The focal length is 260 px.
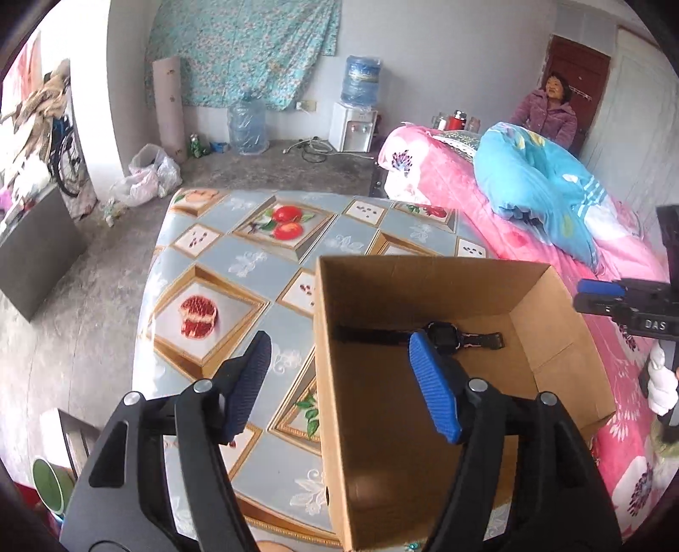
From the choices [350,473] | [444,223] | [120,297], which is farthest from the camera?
[120,297]

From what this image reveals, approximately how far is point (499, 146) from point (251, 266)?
0.550 m

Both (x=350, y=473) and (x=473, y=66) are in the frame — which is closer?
(x=350, y=473)

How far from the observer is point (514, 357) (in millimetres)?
286

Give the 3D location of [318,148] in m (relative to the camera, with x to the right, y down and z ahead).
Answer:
(-0.176, -0.928, 1.838)

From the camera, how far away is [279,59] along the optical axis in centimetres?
134.8

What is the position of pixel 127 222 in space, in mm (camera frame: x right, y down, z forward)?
(-1144, -254, 1028)

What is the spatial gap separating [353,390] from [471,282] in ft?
0.579

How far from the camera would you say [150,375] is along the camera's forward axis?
8.46 inches

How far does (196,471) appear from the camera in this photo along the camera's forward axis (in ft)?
0.130

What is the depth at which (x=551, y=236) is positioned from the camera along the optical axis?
43.4 centimetres

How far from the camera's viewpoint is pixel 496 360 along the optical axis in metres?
0.284

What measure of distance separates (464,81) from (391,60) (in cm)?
72.4

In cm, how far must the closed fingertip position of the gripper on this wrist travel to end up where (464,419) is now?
7.9

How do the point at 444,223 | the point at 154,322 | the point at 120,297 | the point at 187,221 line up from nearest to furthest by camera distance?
1. the point at 154,322
2. the point at 187,221
3. the point at 444,223
4. the point at 120,297

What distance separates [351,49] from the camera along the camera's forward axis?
1404 millimetres

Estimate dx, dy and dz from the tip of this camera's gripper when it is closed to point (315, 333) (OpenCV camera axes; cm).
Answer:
(-2.7, 3.2, 13.6)

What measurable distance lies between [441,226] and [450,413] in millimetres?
459

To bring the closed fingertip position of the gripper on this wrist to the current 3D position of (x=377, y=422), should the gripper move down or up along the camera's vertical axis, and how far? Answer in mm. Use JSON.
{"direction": "down", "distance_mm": 119}

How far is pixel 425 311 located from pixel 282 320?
0.170 metres

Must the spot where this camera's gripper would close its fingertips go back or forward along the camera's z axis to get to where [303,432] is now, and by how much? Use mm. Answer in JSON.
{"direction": "forward", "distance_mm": 86}

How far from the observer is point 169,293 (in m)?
0.291

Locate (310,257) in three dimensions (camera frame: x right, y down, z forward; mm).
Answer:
(-45, -18, 375)

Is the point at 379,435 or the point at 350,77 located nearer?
the point at 379,435

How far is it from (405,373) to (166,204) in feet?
4.762

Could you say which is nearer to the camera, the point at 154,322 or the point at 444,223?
the point at 154,322

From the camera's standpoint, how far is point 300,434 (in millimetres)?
215
